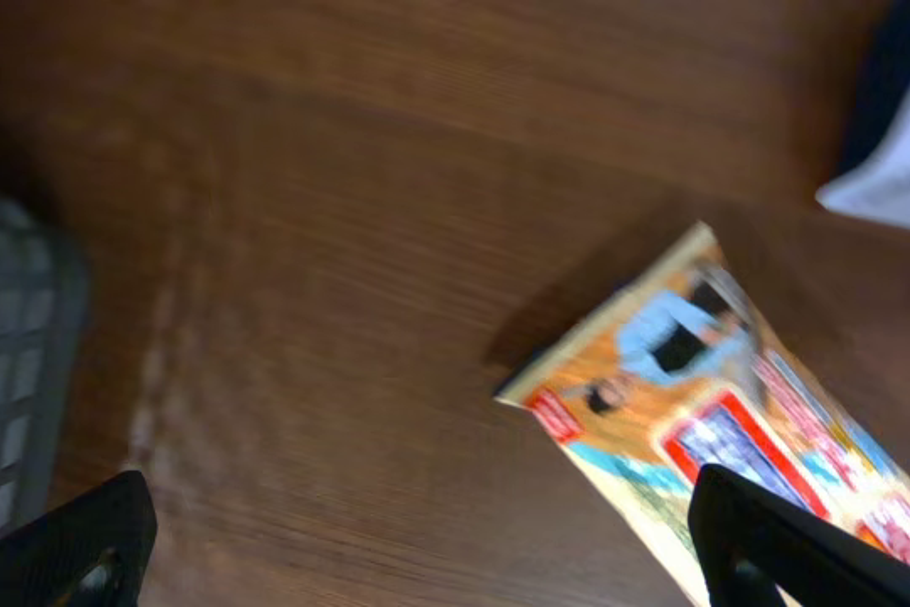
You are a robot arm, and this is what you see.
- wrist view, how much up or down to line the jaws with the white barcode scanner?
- Up by 1.0 cm.
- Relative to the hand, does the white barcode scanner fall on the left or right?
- Right.
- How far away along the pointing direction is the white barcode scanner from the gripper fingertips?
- 18.4 cm.
